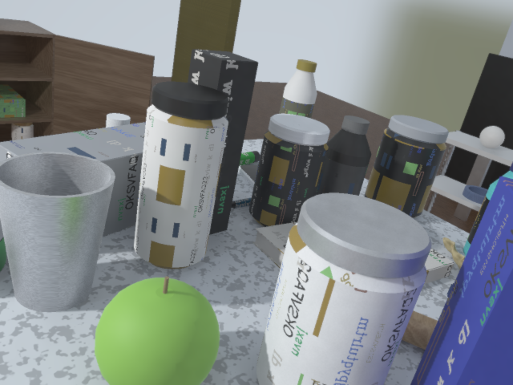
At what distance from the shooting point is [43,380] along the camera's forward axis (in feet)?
0.906

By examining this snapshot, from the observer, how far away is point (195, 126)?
0.348 metres

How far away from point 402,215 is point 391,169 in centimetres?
31.4

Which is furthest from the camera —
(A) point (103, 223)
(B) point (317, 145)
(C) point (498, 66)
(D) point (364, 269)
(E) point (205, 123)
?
(C) point (498, 66)

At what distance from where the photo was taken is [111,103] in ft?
5.875

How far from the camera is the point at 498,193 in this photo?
244mm

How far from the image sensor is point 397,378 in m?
0.335

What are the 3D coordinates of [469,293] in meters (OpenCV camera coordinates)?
(0.112, 0.053, 0.244)

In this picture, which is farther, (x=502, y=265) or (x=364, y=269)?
(x=364, y=269)

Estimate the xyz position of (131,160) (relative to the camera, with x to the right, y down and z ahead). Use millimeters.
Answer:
(-113, -29, 420)

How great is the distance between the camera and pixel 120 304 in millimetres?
260

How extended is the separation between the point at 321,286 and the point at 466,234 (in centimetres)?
42.5

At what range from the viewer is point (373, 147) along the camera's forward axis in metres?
4.264

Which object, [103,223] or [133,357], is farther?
[103,223]

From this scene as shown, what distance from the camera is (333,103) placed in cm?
579.7

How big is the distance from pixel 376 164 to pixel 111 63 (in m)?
1.397

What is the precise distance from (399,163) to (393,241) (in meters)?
0.349
